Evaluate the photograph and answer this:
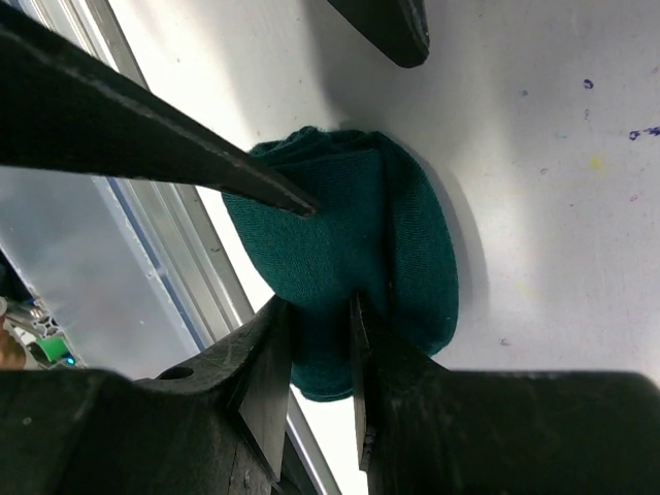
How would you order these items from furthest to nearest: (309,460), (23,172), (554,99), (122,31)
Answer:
(23,172), (309,460), (122,31), (554,99)

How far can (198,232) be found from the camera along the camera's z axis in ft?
0.732

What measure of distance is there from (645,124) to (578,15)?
27 millimetres

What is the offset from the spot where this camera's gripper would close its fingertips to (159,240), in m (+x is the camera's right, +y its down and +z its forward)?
(-0.107, -0.021, 0.103)

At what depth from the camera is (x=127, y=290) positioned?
1.078 ft

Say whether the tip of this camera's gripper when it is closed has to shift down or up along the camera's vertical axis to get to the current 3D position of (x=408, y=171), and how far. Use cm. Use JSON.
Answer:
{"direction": "up", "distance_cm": 4.0}

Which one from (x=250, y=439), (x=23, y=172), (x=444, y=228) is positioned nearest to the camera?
(x=250, y=439)

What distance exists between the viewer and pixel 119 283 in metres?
0.335

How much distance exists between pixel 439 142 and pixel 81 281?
41.0cm

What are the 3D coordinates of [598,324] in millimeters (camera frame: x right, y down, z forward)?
(73, 22, 113)

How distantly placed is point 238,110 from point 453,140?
8.8 cm

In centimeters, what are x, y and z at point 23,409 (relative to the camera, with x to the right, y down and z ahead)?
(-2.5, 1.3, 3.2)

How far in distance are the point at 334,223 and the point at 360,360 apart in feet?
0.144

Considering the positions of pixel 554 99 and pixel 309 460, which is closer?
pixel 554 99

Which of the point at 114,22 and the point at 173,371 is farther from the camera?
the point at 114,22

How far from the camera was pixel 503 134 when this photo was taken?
0.104 m

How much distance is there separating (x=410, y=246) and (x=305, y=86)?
6.4cm

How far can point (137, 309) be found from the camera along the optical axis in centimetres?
33.8

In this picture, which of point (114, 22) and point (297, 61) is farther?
point (114, 22)

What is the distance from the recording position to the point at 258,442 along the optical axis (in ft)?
0.252

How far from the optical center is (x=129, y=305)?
0.346 meters

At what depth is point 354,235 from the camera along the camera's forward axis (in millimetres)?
120

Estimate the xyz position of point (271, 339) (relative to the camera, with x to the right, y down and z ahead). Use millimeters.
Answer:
(-16, 23, 99)

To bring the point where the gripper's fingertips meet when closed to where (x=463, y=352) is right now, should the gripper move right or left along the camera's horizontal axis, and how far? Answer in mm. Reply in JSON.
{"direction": "right", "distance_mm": 51}

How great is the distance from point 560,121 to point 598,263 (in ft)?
0.127

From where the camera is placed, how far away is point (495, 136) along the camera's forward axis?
0.347 feet

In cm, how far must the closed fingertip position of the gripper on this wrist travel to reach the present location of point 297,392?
11.7
